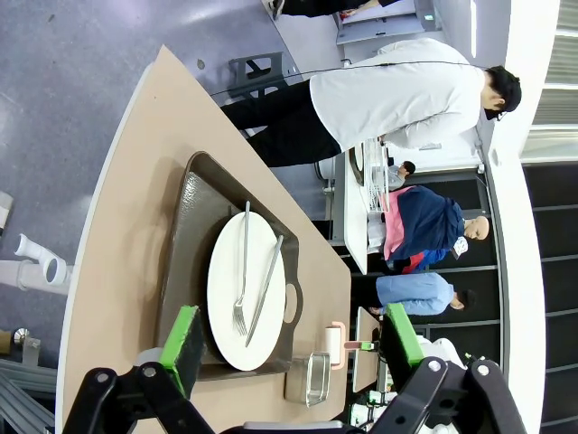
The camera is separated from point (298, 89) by 130 centimetres.
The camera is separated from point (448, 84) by 101 centimetres.
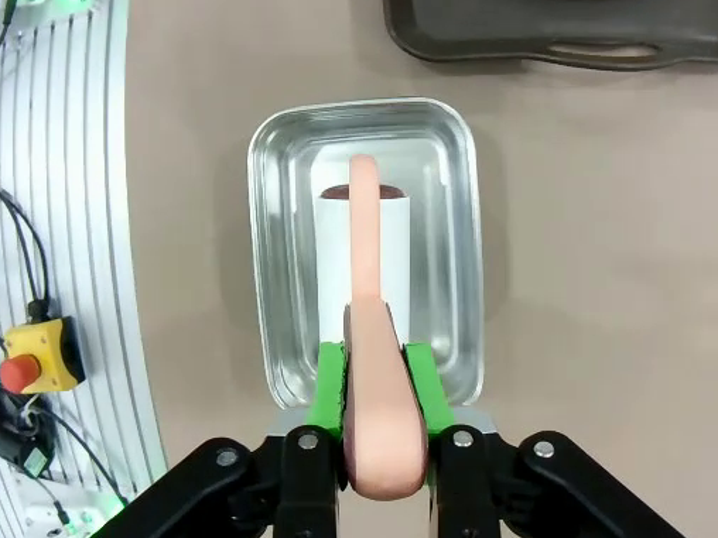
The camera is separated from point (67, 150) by 51 centimetres.
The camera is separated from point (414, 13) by 31 centimetres.
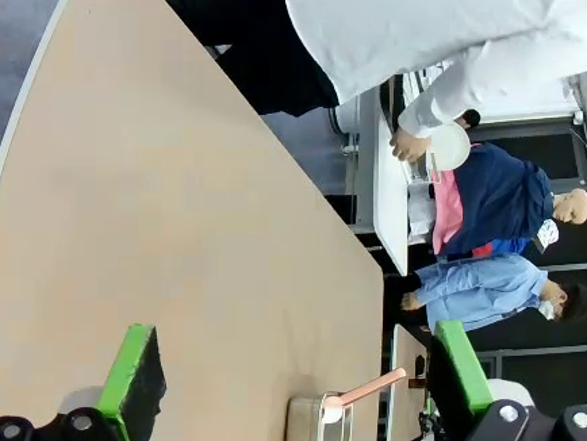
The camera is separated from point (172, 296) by 45 centimetres.
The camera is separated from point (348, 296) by 100 centimetres.
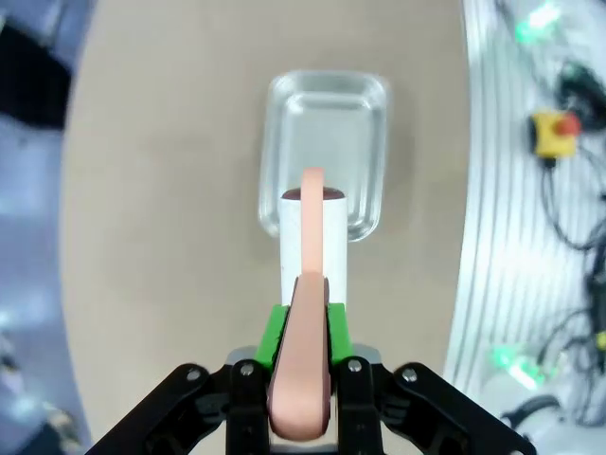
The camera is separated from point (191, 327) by 45 centimetres.
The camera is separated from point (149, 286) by 45 centimetres.
